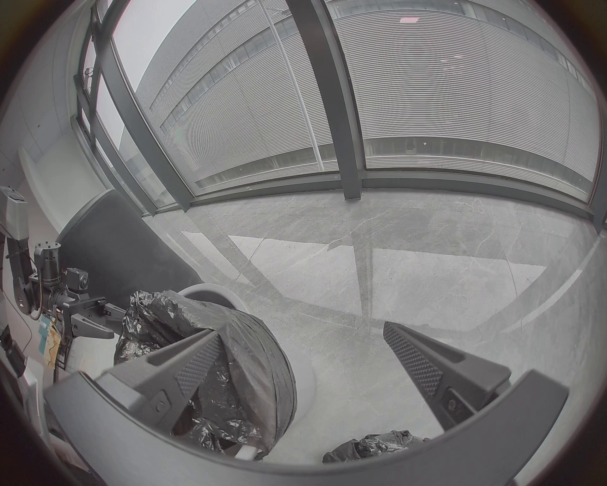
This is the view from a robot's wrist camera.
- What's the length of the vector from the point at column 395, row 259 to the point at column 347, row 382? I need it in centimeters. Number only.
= 30.3
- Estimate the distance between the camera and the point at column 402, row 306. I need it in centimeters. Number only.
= 30.9
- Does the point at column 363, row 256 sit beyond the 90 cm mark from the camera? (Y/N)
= N
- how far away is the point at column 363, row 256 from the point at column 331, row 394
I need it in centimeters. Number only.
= 33.2
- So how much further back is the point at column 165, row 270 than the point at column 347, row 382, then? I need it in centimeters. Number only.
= 11.8
